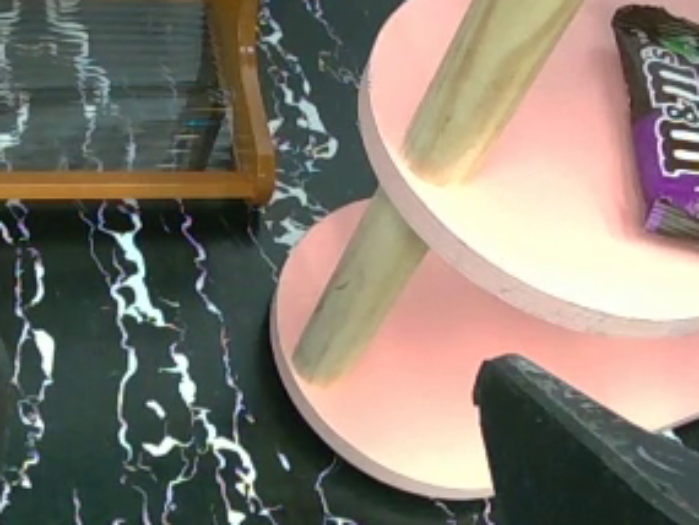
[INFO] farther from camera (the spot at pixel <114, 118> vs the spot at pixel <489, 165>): spot at pixel <114, 118>
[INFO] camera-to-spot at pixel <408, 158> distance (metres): 0.345
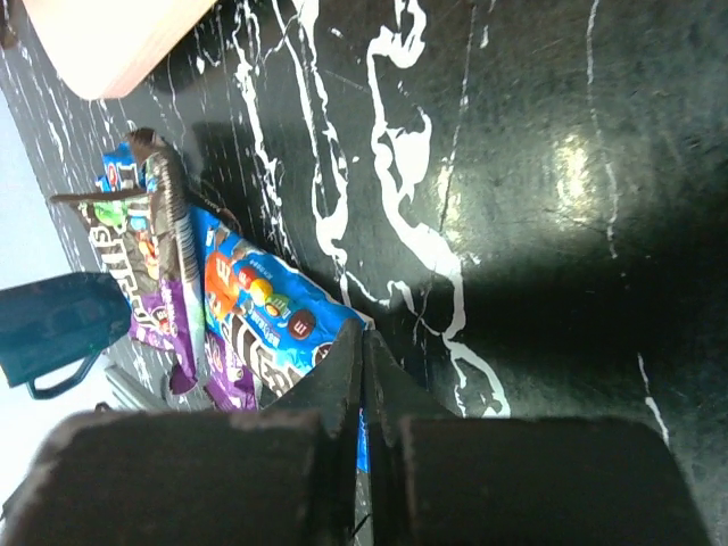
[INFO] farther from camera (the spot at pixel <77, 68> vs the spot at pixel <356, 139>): spot at pixel <77, 68>
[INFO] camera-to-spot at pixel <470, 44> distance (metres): 0.101
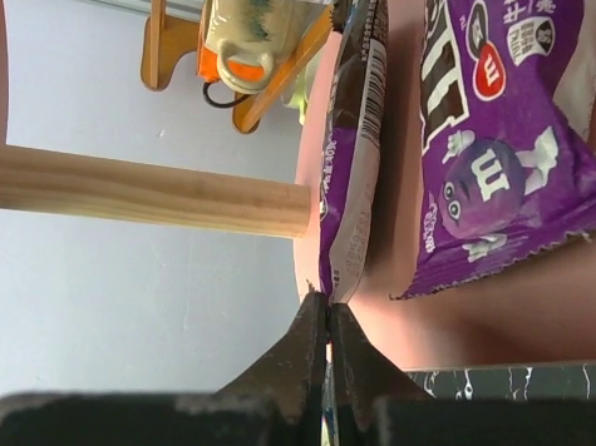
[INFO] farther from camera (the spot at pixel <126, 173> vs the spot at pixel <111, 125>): spot at pixel <111, 125>
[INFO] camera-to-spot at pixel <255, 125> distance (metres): 0.746
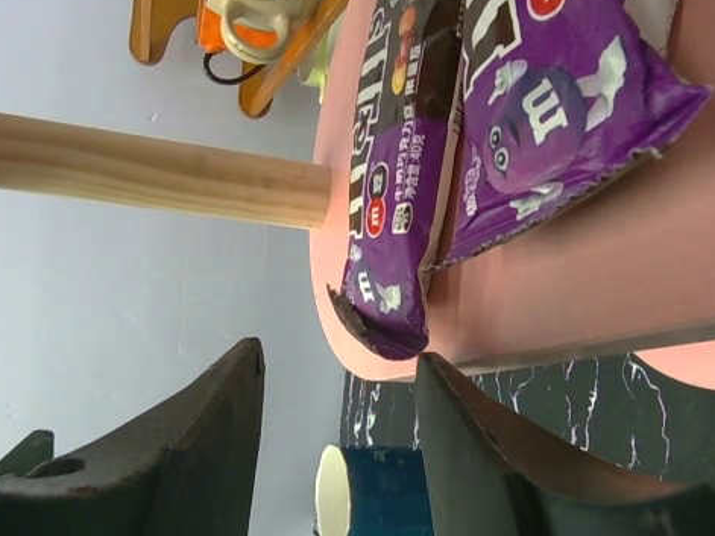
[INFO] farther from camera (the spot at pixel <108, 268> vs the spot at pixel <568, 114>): spot at pixel <108, 268>
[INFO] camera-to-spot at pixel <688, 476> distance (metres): 0.298
